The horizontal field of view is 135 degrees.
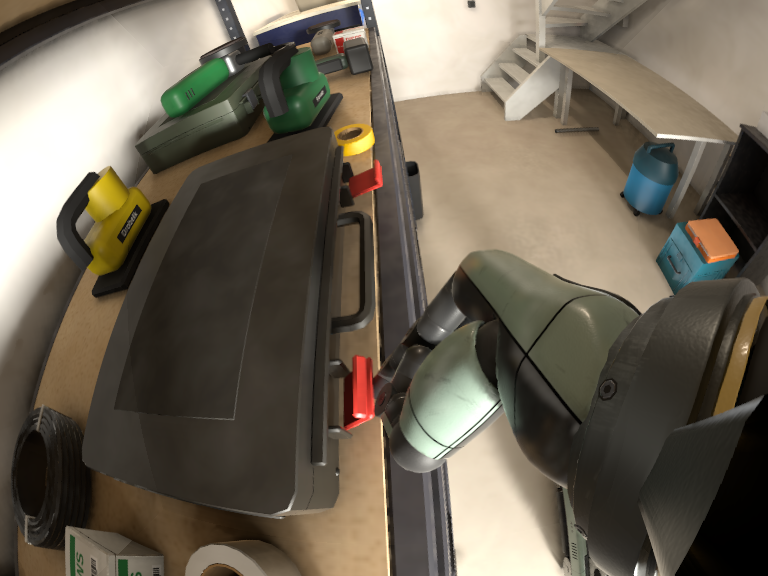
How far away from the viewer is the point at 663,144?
1.379 meters

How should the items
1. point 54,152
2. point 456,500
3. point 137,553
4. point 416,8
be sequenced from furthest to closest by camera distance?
point 416,8 > point 456,500 > point 54,152 > point 137,553

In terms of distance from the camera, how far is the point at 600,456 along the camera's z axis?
0.040 m

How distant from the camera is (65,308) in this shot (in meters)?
0.378

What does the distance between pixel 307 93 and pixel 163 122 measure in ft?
1.267

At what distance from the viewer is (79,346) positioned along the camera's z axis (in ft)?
1.025

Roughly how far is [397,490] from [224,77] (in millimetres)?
814

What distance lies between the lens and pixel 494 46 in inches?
106.89

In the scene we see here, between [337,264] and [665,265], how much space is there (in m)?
2.092

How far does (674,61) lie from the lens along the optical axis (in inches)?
58.10

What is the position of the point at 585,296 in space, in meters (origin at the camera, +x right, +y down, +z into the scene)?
(0.047, 0.002, 0.067)

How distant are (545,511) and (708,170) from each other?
2745 millimetres

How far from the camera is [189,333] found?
0.646ft

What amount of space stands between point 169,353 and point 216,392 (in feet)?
0.191

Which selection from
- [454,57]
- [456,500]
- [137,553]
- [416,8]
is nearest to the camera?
[137,553]

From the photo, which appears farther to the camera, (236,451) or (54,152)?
(54,152)

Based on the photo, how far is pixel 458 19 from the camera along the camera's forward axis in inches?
98.06

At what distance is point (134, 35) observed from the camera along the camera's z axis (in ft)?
1.673

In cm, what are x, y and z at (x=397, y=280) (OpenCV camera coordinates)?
(1.1, -0.6, 27.2)

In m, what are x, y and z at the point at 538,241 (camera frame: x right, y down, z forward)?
(0.930, -0.280, 1.805)

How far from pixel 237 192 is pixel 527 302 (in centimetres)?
29.3

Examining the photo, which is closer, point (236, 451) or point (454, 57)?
point (236, 451)

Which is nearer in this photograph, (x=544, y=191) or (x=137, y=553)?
(x=137, y=553)
